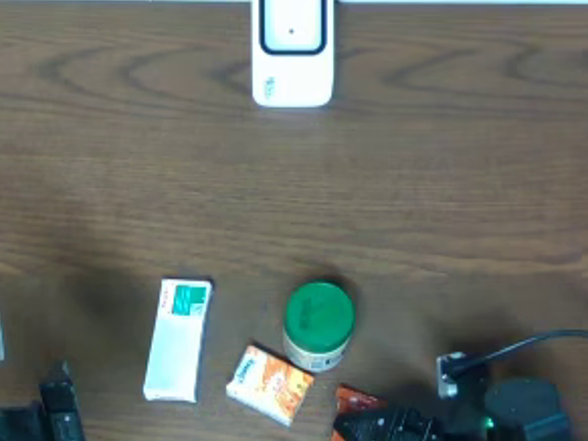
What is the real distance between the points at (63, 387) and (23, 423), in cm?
3.6
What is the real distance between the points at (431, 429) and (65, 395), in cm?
33.5
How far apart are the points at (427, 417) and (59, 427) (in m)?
0.34
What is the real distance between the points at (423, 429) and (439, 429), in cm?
1.5
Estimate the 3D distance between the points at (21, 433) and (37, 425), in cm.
1.3
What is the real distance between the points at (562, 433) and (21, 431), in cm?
39.6
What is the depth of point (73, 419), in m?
0.61
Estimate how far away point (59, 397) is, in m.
0.61
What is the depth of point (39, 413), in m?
0.58
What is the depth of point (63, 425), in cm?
61.5
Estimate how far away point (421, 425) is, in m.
0.80
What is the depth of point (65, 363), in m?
0.67
